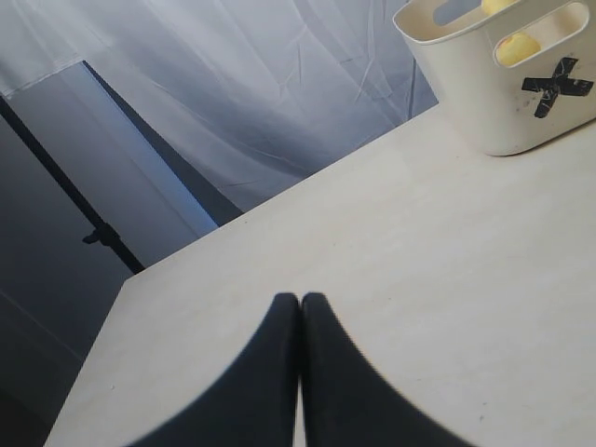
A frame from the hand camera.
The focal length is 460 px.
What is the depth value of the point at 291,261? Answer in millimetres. 545
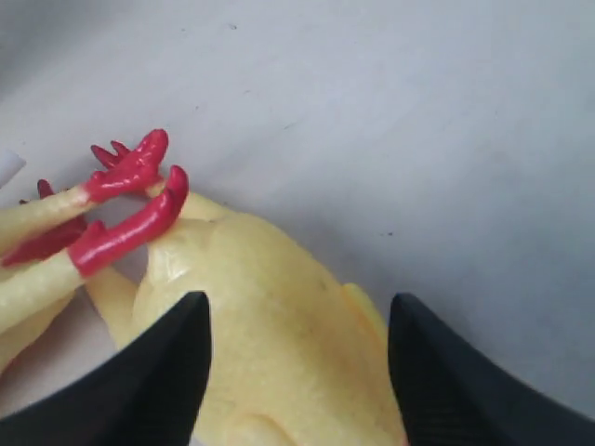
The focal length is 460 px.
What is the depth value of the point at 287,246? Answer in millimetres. 176
